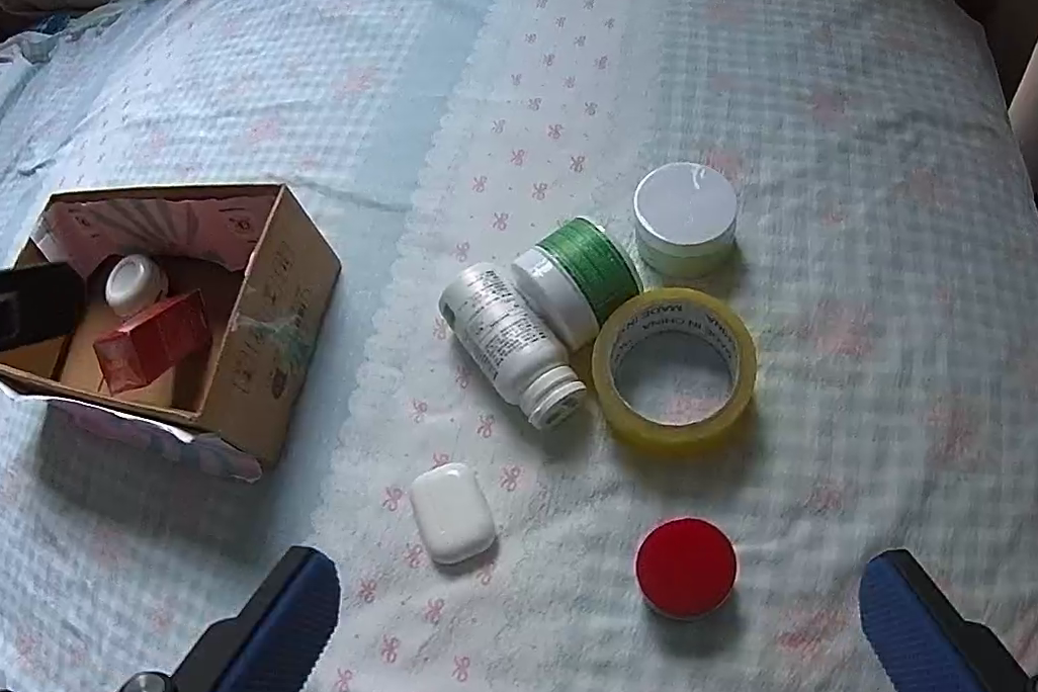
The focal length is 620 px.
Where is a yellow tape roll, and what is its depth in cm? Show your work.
Location: (657, 311)
Edges: (592, 370), (756, 370)
Size in the image = 756 - 592 = 164 px
True size ~ 9.3 cm
Distance = focal length * true size / size in the image = 620 * 9.3 / 164 = 35.2 cm
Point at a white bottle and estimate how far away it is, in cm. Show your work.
Location: (505, 338)
Edges: (482, 370), (543, 322)
Size in the image = sqrt((543 - 482)**2 + (370 - 322)**2) = 78 px
True size ~ 4.6 cm
Distance = focal length * true size / size in the image = 620 * 4.6 / 78 = 36.6 cm
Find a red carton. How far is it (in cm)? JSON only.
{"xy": [151, 342], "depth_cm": 34.9}
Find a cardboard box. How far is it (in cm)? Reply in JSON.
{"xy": [252, 278], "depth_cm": 33.2}
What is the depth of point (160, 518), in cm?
37.4
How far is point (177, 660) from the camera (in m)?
0.328
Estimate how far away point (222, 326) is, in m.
0.427
